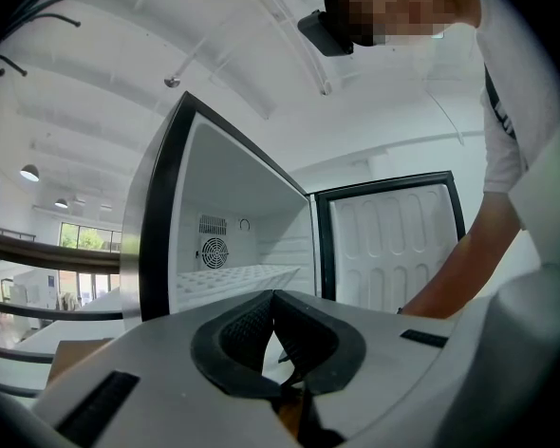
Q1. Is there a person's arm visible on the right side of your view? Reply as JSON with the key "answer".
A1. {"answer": "yes"}

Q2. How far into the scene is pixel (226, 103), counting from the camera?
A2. about 2.14 m

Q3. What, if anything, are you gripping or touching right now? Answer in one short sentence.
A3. I don't appear to be holding anything.

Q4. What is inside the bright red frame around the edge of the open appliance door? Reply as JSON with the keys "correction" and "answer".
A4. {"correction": "The frame around the edge of the open door is black, not red.", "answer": "a white panel with molded grooves"}

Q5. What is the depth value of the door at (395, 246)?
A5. about 0.34 m

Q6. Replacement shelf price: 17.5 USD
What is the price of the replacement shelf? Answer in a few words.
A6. 17.5 USD

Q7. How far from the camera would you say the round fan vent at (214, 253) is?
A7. about 0.38 m

